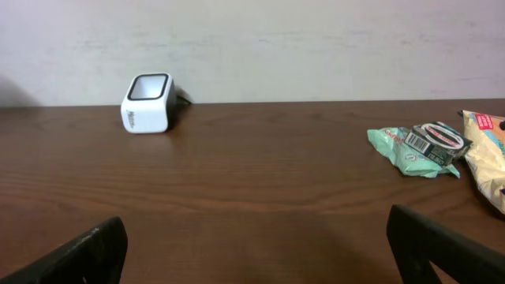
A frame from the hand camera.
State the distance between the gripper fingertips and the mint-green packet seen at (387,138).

About 0.377 m from the mint-green packet seen at (387,138).

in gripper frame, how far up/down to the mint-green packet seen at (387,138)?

The up/down offset of the mint-green packet seen at (387,138) from the tool axis, in the gripper's frame, is 0.092 m down.

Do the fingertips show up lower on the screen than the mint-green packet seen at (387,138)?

Yes.

